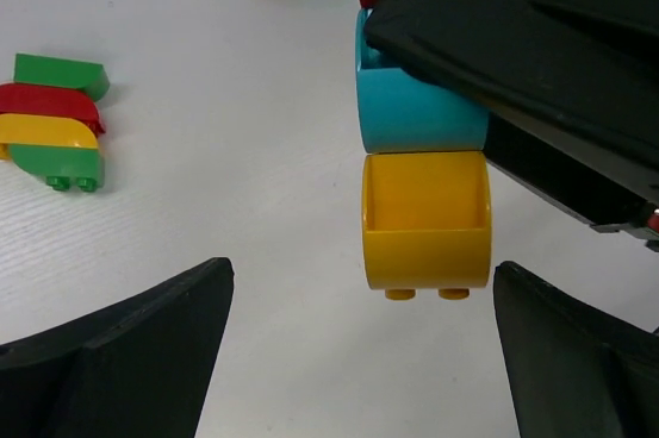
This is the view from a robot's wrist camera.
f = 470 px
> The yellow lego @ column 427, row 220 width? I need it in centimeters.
3.3 centimetres
